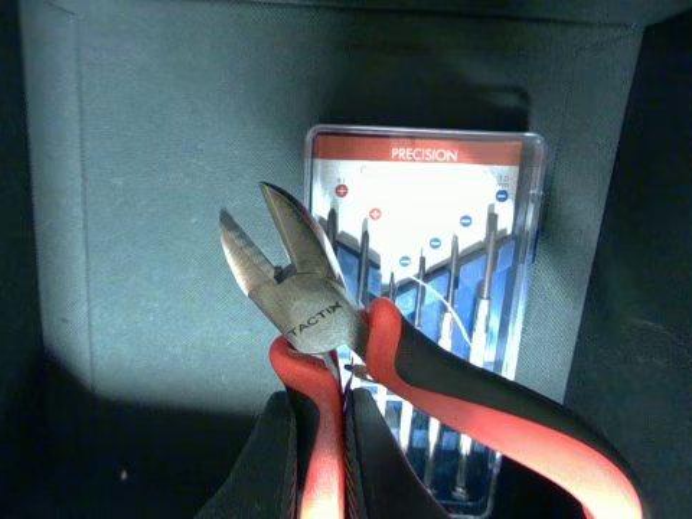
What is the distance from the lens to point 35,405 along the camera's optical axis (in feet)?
0.527

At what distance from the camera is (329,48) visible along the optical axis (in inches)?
5.75

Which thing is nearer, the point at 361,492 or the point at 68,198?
the point at 361,492

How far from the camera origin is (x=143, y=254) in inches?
6.31

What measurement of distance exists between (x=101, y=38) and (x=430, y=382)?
14.5 cm

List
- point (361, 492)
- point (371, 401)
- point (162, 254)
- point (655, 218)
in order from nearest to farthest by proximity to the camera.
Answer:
point (361, 492) < point (371, 401) < point (655, 218) < point (162, 254)

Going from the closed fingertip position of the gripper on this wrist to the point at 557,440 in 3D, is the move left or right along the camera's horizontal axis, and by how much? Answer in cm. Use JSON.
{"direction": "right", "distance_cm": 4.0}

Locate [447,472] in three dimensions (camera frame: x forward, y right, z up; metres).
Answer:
(0.174, 0.037, -0.078)

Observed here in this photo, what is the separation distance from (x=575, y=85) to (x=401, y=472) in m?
0.135

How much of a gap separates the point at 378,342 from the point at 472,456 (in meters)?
0.114

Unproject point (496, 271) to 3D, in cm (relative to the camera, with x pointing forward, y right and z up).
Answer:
(16.1, 5.0, -0.4)

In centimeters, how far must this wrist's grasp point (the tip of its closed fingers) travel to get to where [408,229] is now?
8.1

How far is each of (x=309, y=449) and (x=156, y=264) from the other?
10.5cm

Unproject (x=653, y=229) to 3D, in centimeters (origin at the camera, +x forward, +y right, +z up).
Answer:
(13.8, 8.8, 0.8)

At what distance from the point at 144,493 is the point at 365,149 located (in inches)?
6.18

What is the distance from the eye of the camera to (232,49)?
0.146 metres

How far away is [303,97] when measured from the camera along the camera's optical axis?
0.489ft

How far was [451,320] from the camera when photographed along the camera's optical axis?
164mm

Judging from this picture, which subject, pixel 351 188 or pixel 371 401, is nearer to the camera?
pixel 371 401

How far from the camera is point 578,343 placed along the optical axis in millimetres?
168

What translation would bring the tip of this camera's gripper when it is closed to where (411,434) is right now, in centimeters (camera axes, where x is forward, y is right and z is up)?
(7.7, 3.0, -2.9)

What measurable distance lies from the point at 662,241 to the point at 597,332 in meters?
0.038

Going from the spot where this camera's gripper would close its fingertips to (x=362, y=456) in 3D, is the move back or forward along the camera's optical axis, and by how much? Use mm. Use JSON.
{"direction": "back", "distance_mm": 25}

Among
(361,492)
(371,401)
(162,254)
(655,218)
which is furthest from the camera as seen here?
(162,254)

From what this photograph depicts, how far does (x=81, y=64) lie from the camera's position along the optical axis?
0.145m

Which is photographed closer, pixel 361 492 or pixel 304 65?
pixel 361 492

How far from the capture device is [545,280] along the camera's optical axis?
16.5cm
